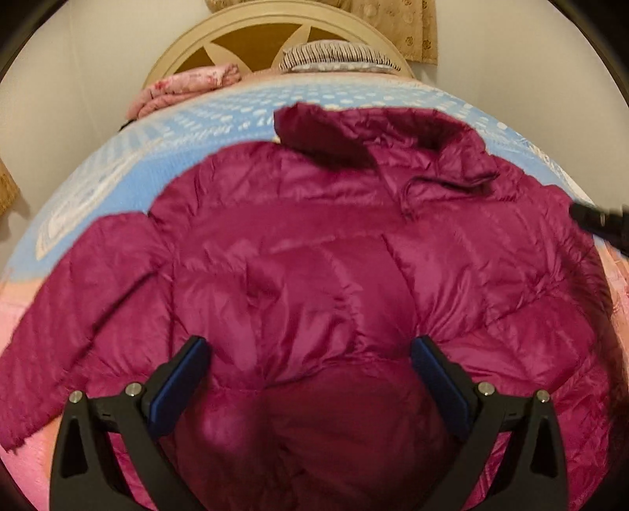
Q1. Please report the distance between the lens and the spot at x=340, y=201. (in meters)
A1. 0.151m

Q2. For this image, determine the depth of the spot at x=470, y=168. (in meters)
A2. 0.152m

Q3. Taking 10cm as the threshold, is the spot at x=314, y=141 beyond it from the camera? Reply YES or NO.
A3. YES

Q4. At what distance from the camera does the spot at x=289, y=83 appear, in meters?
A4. 0.627m

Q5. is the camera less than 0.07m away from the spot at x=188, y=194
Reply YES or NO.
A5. NO

